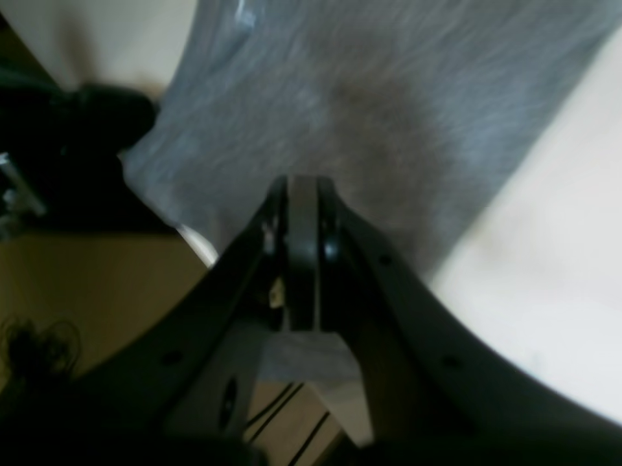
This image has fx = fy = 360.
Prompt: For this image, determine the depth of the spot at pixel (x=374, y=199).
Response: That's 180mm.

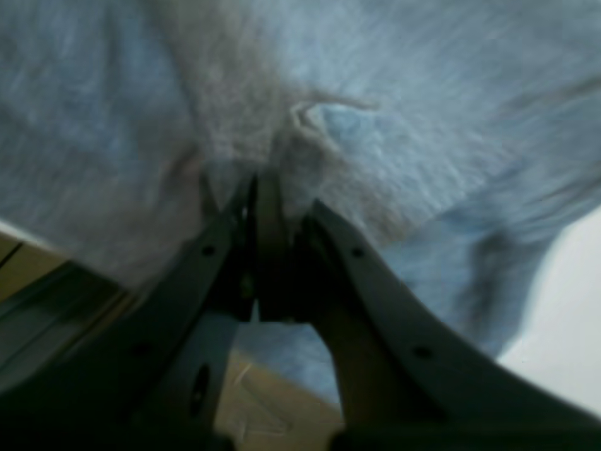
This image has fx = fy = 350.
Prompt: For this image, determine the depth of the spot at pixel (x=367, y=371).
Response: That's 70mm.

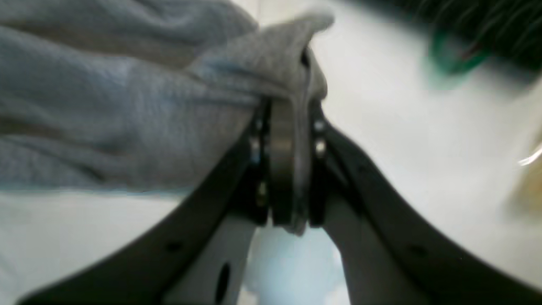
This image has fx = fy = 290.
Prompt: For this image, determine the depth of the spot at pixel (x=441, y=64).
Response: That's 298mm.

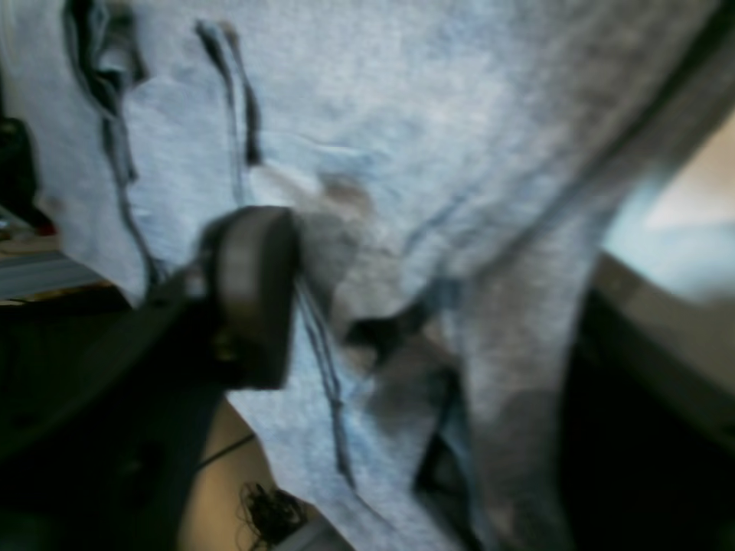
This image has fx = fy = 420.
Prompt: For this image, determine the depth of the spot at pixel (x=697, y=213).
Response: That's 69mm.

